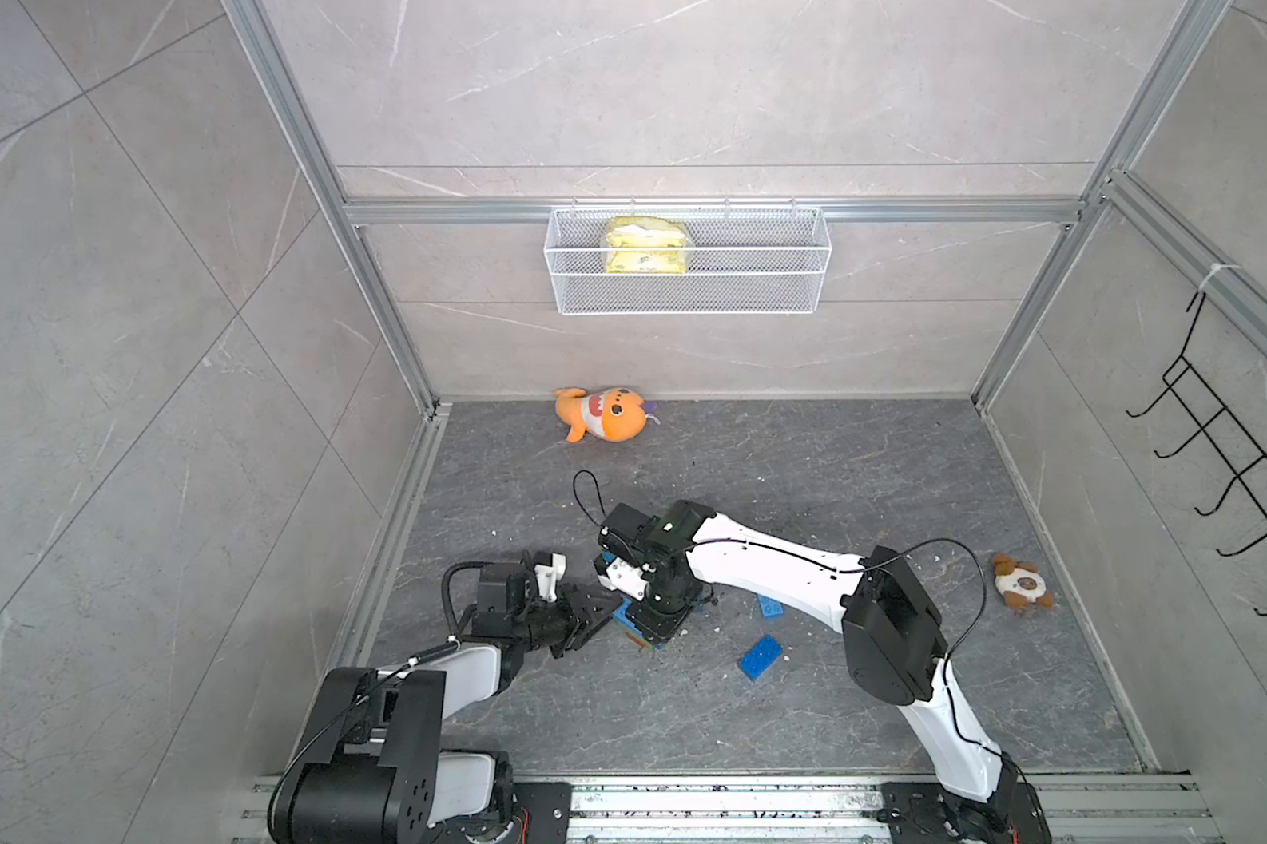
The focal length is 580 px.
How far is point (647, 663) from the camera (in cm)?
88.2
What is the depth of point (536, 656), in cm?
89.1
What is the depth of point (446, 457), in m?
1.143
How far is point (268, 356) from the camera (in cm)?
79.6
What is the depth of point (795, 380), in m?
1.235
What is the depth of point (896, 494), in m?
1.082
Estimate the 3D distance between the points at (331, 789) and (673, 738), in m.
0.488
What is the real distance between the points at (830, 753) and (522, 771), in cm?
42.5
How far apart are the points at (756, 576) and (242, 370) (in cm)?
69.9
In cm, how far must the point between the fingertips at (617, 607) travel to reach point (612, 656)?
7.8
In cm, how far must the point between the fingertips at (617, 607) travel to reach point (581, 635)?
8.9
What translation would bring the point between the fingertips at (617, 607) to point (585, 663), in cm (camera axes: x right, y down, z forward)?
-4.7, 8.5, 0.0
